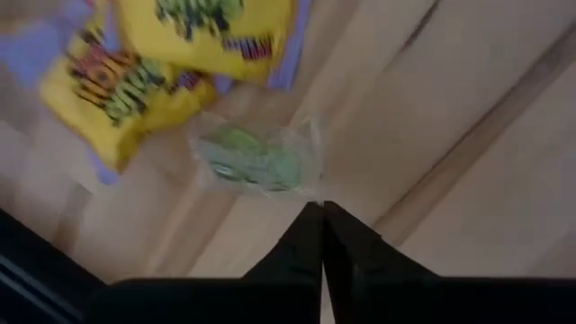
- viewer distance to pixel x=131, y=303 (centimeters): 3.6
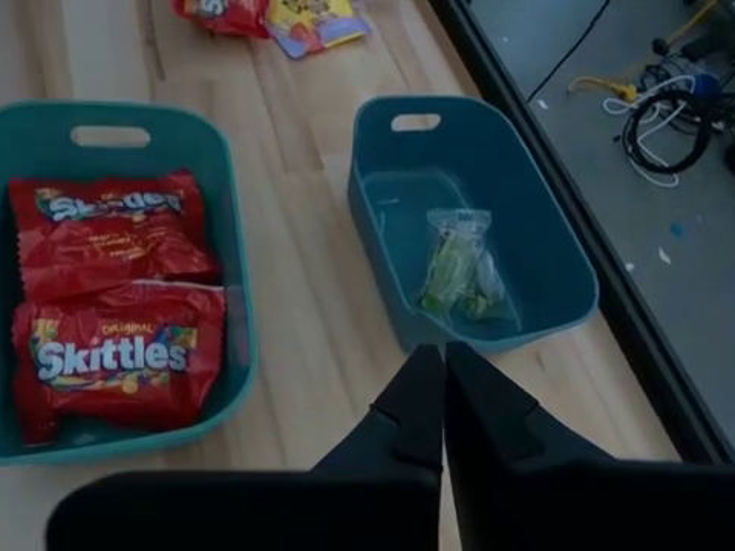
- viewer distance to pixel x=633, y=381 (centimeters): 30.5
